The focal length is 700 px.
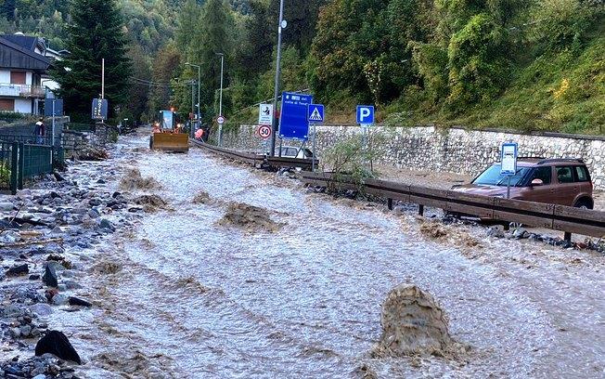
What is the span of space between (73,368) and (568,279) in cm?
779

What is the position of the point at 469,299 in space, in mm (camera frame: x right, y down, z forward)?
(2355, 1546, 9797)

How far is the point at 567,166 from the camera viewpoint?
699 inches

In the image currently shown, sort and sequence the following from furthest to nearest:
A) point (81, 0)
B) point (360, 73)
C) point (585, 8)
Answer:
point (81, 0) > point (360, 73) > point (585, 8)

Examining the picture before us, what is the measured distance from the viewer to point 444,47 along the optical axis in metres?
37.7

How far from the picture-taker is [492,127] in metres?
31.5

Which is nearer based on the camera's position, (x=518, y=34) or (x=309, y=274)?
(x=309, y=274)

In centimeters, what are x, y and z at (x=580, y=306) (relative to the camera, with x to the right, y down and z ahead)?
(374, 157, 937)

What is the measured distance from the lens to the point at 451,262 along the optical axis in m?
12.4

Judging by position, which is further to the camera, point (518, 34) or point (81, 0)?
point (81, 0)

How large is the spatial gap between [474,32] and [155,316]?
2907cm

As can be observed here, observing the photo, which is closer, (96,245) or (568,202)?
(96,245)

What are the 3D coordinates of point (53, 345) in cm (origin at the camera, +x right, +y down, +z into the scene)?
(-235, 147, 657)

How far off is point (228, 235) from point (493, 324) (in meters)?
7.76

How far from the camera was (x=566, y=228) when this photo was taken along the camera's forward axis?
1344 cm

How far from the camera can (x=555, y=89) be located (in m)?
31.1

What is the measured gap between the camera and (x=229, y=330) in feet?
27.0

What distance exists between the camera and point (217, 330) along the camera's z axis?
26.9ft

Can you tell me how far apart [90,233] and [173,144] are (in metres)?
38.7

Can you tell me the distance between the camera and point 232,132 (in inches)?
3004

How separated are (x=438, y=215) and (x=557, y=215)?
5234mm

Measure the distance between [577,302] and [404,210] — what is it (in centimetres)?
1020

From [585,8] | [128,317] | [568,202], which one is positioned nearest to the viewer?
[128,317]
